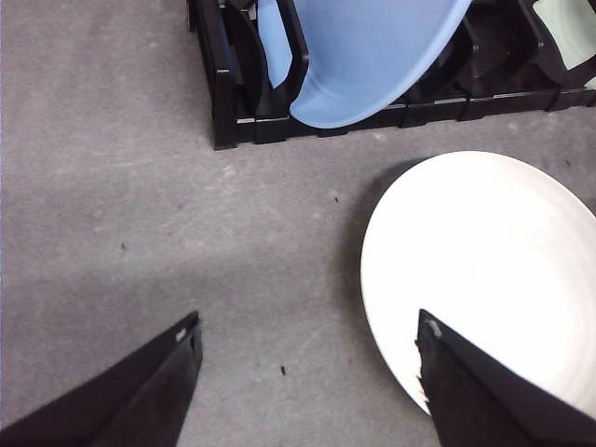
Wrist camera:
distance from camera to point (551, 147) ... 14.9 in
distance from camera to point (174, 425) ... 4.1 in
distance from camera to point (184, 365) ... 4.2 in
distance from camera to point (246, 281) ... 10.9 in
